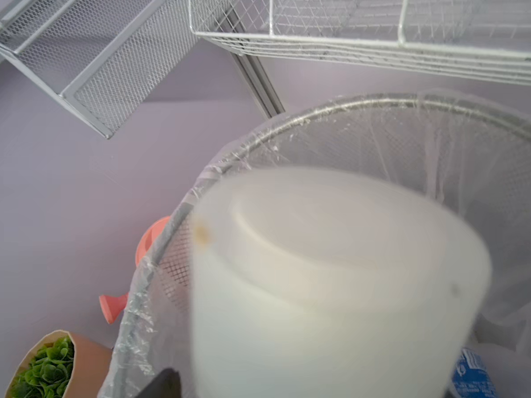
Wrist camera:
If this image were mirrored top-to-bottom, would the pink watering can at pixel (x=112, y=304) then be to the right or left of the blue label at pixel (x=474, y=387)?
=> Left
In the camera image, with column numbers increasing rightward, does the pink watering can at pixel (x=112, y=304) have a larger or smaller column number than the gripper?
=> Smaller
